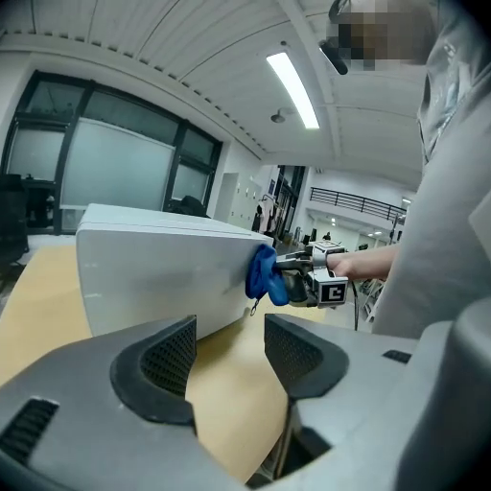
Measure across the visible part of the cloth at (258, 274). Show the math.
True size ≈ 8.2 cm
Opposite edges: (246, 274), (282, 274)
Apparent size = 282 - 246 = 36 px
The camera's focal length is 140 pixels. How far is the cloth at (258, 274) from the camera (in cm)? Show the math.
Depth = focal length * true size / apparent size = 140 * 8.2 / 36 = 31.9 cm
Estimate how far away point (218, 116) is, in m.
2.230
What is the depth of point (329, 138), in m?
2.115
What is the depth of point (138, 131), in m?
1.769
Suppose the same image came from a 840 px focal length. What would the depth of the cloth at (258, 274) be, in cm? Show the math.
Depth = focal length * true size / apparent size = 840 * 8.2 / 36 = 191.3 cm
